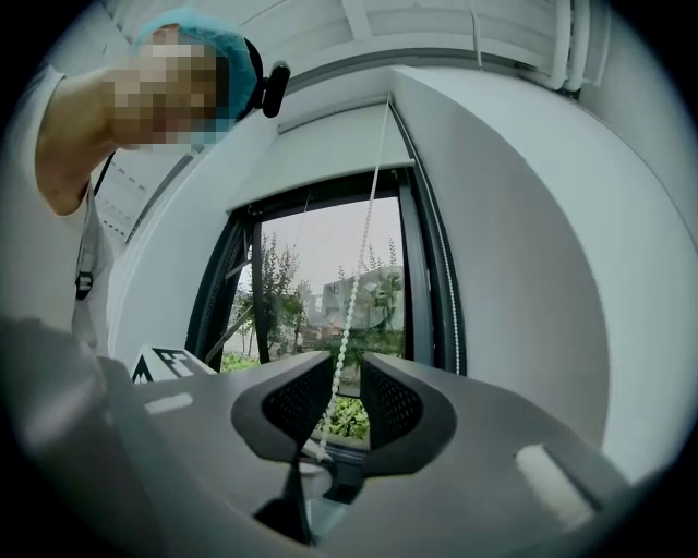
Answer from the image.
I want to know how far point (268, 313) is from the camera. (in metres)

roughly 0.673 metres

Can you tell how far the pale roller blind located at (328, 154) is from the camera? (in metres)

roughly 0.523 metres

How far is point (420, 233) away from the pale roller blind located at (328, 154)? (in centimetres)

roughly 45.0 centimetres

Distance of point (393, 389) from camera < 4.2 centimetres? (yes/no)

no

